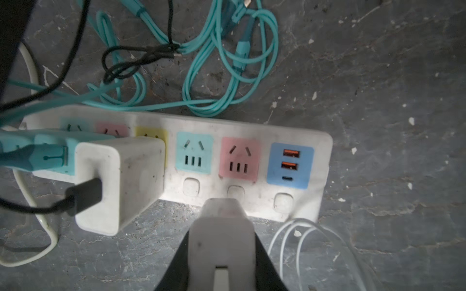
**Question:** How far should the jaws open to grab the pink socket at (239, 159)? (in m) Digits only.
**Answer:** 0.034

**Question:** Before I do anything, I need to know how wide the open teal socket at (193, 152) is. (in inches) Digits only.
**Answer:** 1.3

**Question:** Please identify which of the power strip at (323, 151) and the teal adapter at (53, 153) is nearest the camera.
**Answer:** teal adapter

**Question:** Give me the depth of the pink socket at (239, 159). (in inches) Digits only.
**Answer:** 5.6

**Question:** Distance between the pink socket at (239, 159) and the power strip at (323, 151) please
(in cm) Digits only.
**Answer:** 6.7

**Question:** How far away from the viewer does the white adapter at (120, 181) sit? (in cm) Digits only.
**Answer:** 9.9

